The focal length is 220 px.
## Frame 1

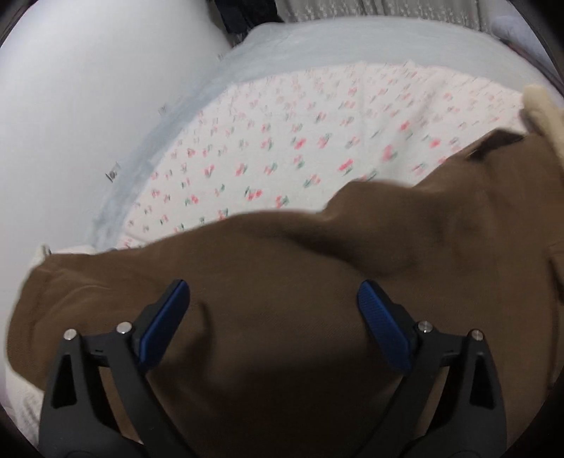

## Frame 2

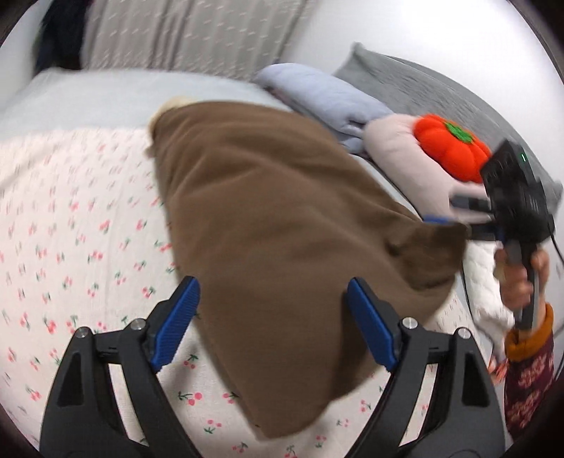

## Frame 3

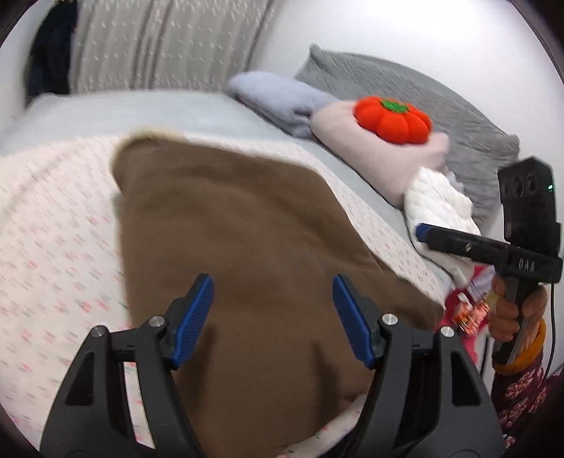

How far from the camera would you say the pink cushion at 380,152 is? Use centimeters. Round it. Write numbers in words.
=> Sixty-seven centimetres.
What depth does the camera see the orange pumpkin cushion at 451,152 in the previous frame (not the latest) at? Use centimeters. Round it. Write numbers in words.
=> Forty-eight centimetres.
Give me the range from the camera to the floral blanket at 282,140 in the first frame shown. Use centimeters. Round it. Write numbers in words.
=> Twenty-three centimetres.
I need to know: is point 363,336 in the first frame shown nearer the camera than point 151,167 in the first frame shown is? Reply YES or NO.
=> YES.
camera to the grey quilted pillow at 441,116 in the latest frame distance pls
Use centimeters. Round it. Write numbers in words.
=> Eighty-two centimetres.
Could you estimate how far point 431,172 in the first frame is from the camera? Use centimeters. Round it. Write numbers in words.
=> Fourteen centimetres.
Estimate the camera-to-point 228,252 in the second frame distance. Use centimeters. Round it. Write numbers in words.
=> Fourteen centimetres.
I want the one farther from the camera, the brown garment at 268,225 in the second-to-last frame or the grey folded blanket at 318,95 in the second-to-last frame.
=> The grey folded blanket.
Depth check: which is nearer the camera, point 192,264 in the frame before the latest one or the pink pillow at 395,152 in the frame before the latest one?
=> Point 192,264 in the frame before the latest one.
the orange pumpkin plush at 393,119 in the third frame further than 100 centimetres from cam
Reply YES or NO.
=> NO.
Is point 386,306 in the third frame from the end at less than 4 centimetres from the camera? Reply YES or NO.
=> NO.
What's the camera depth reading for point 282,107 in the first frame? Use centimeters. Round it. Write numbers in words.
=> Twenty-seven centimetres.
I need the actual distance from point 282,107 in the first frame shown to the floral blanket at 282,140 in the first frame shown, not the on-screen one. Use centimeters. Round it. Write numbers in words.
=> Eight centimetres.
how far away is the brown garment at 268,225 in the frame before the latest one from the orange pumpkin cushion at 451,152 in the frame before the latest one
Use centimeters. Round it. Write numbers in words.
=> Seventy-one centimetres.
